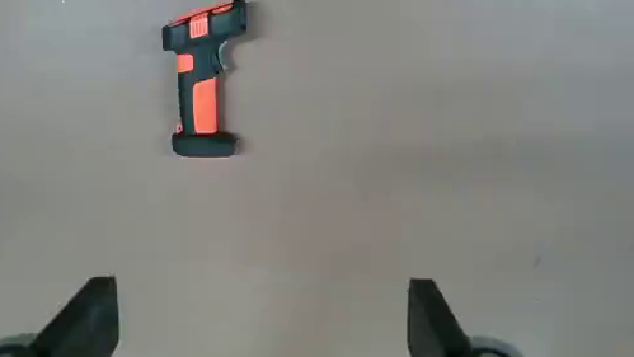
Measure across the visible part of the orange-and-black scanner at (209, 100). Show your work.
Real size ~ 17.4 cm
Opposite edges: (203, 9), (213, 156)
Apparent size = sqrt((213 - 203)**2 + (156 - 9)**2) = 147 px
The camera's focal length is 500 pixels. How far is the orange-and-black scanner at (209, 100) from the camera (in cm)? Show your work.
Distance from the camera = focal length * real size / apparent size = 500 * 17.4 / 147 = 59.2 cm
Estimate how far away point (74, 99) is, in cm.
63.7
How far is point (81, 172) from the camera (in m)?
0.653
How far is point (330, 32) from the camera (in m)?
0.617
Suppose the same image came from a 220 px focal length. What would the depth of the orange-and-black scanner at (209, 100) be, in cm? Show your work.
Distance from the camera = focal length * real size / apparent size = 220 * 17.4 / 147 = 26.0 cm
